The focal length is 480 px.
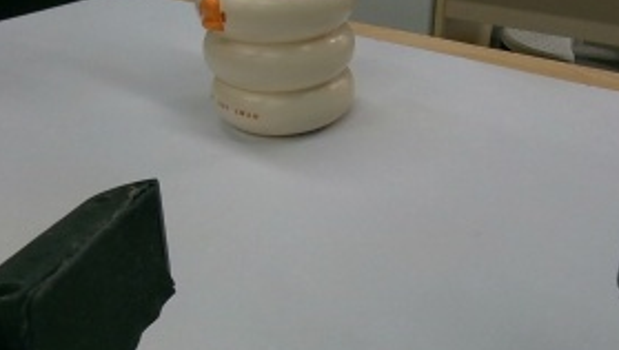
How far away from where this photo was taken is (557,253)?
8.88 inches

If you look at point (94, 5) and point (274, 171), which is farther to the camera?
point (94, 5)

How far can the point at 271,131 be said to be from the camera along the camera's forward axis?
1.061 feet

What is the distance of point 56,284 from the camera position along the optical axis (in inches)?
2.57

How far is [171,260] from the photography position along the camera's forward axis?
240 millimetres

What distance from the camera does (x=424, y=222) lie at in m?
0.25

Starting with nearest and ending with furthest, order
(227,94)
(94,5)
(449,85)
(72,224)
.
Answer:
(72,224) < (227,94) < (449,85) < (94,5)

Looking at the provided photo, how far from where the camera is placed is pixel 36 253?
0.228 ft

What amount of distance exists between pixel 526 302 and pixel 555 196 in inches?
3.36

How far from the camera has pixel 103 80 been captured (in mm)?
426

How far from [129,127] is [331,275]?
0.674 feet

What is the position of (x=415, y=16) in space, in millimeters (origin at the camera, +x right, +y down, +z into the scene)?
(345, -511, 1520)

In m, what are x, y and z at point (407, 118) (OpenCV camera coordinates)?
(0.072, -0.041, 0.346)

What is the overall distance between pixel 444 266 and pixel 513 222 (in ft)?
0.17

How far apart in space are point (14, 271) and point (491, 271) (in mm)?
200

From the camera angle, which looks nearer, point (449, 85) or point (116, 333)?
point (116, 333)

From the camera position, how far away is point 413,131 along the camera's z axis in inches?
12.96
